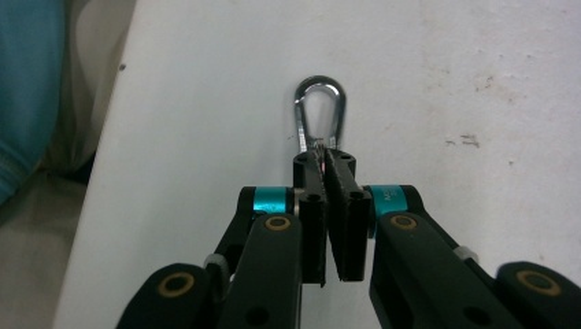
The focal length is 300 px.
What's the z-distance of the silver carabiner located at x=319, y=114 from the camera?
13.6 cm
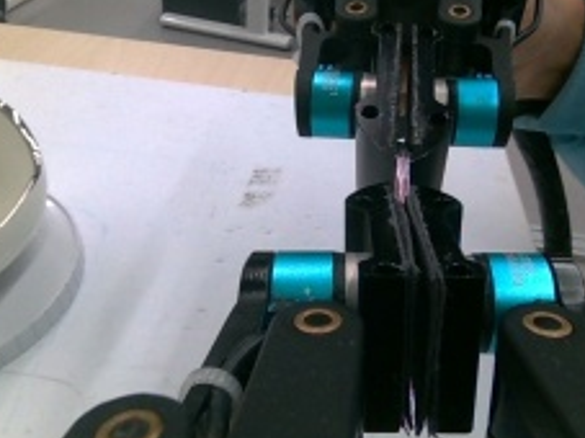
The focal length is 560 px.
What's the z-distance of the point at x=434, y=248 from the camera?
8.9 cm
